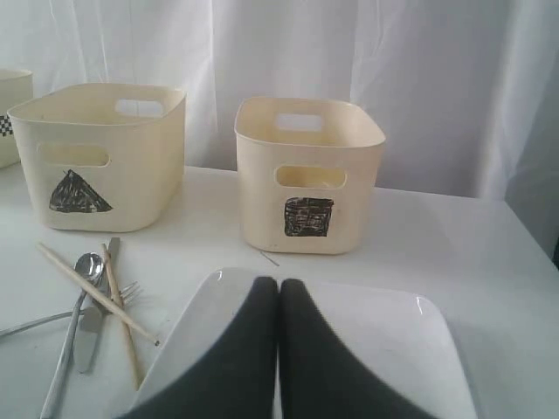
hand move to the large white square plate at (383, 349): 100 mm right, 203 mm down, 219 mm forward
